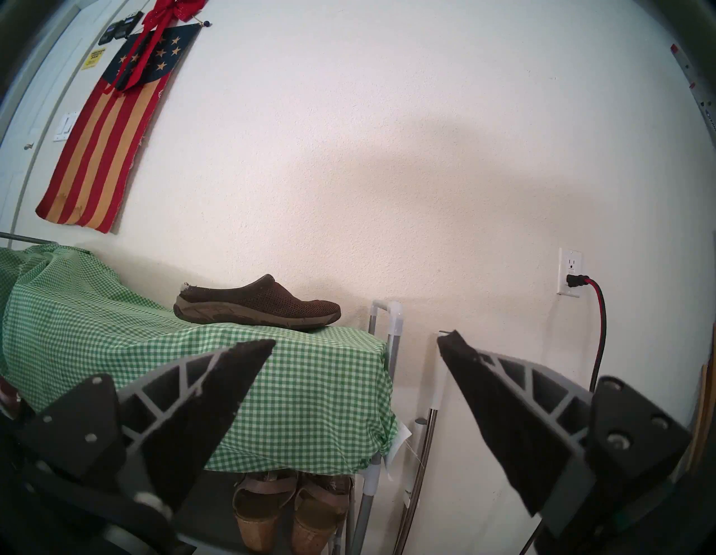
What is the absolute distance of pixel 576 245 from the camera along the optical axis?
0.61 meters

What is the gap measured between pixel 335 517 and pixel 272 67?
96.0 centimetres

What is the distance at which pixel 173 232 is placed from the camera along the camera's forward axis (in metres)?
0.61

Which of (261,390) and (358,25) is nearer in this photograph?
(261,390)

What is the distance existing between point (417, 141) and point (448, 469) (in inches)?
30.04

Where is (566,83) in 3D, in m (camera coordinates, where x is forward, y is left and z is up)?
(0.671, -0.647, 0.575)

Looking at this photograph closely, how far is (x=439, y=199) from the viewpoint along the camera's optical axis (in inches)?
24.45

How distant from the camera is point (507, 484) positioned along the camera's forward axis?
1.778 ft

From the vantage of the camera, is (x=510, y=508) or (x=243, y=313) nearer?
(x=243, y=313)

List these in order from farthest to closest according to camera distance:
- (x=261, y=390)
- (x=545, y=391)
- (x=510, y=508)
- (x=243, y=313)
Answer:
(x=510, y=508), (x=243, y=313), (x=261, y=390), (x=545, y=391)

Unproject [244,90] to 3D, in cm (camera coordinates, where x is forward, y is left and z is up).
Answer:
(65.9, 29.0, 48.0)

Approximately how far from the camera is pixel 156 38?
0.66m

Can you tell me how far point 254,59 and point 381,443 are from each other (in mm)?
918

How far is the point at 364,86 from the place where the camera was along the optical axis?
2.161ft

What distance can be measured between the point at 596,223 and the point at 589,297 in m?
0.20

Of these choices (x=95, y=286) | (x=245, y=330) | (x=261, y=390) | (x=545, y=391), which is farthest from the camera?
(x=95, y=286)

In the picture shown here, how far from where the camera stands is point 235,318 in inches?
14.93

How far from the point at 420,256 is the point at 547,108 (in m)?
0.58

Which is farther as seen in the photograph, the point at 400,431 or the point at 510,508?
the point at 510,508

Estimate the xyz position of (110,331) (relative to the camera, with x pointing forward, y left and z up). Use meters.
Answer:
(0.250, 0.258, -0.064)

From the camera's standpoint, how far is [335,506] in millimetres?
302

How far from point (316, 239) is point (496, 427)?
559 millimetres

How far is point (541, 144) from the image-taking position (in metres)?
0.64
